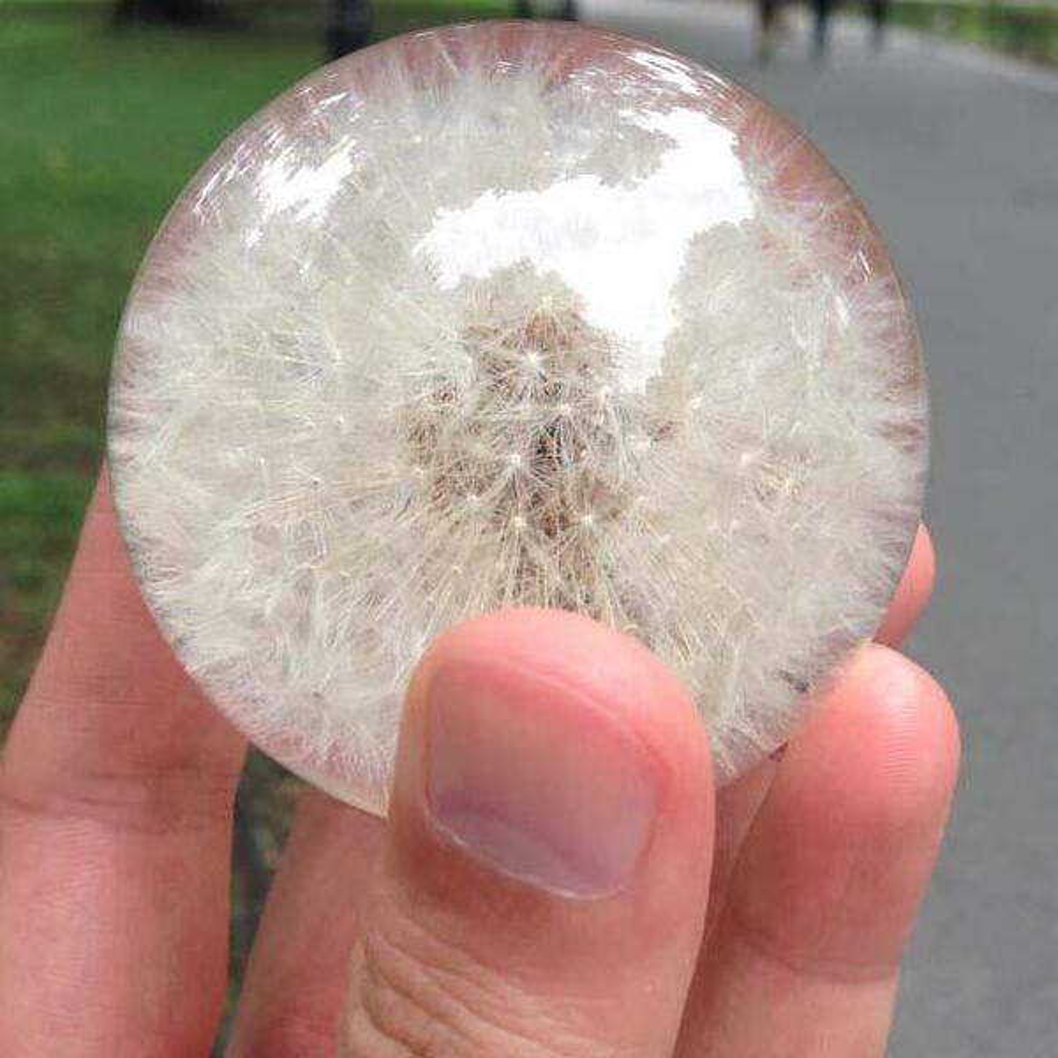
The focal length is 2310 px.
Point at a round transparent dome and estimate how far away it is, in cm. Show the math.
Pixel: (512, 390)
Edge pixels: (110, 432), (914, 348)
Apparent size = √((914 − 110)² + (432 − 348)²) = 808 px
Real size ≈ 6.7 cm
Distance from the camera = focal length × real size / apparent size = 2310 × 6.7 / 808 = 19.2 cm
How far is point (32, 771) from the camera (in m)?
0.250
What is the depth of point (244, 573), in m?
0.193
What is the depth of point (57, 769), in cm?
24.8
